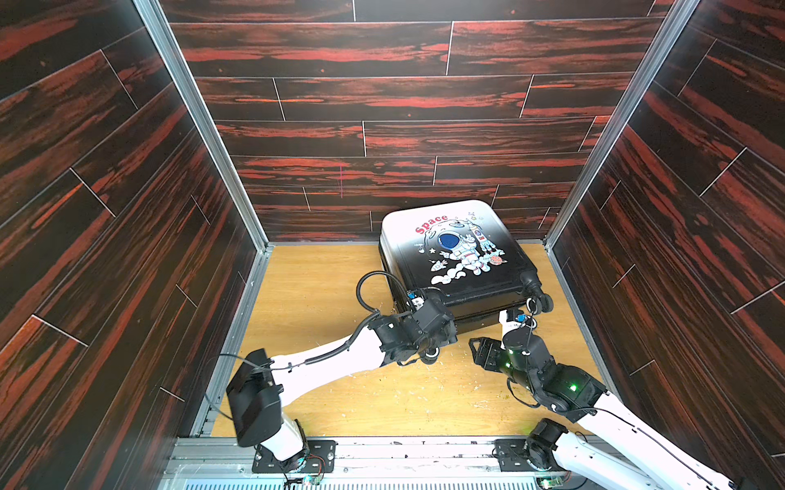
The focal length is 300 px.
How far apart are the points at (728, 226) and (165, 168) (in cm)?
124.1
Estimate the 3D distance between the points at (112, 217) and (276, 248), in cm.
64.1
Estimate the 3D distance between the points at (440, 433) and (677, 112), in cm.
96.8
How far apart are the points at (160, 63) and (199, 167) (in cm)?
24.9
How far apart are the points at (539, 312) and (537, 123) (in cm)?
55.5
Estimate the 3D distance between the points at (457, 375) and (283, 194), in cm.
83.8
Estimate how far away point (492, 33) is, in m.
0.710
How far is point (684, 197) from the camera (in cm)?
68.0
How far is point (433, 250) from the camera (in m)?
0.889
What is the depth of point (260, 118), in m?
0.856
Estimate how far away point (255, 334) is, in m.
0.979
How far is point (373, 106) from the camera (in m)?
0.827
